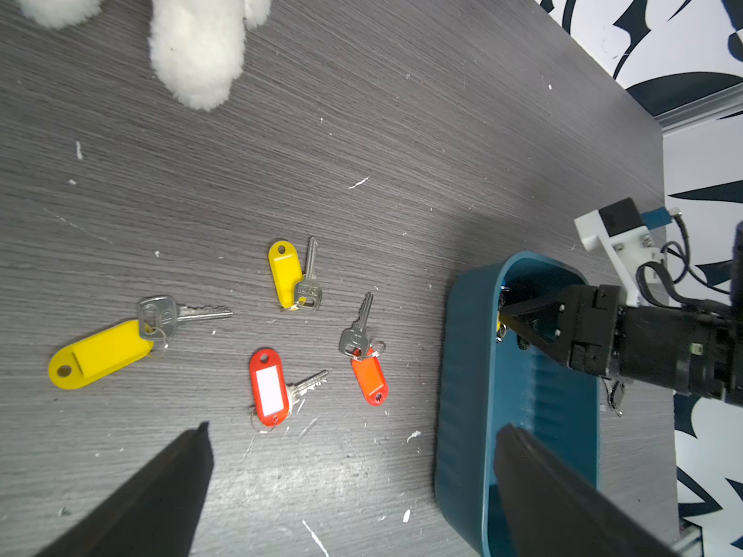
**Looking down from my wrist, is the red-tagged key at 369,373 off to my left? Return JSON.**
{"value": false}

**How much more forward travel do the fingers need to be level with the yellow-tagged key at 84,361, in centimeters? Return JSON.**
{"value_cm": 7}

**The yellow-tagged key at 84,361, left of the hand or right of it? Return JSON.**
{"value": "left"}

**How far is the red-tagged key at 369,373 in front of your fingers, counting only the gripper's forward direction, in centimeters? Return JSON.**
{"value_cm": 13}

